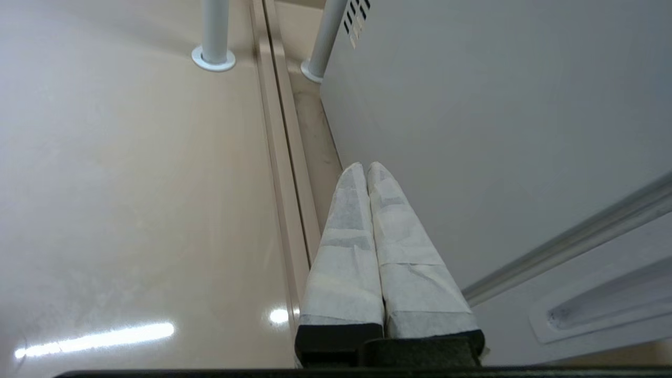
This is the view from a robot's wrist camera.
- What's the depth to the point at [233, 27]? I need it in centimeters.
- 55.3cm
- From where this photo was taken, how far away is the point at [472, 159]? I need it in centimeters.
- 22.7cm
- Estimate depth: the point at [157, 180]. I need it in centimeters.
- 36.6cm
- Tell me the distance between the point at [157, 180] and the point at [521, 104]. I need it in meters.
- 0.346m
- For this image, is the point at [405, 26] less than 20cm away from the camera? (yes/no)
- No
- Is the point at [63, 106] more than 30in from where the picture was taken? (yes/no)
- No
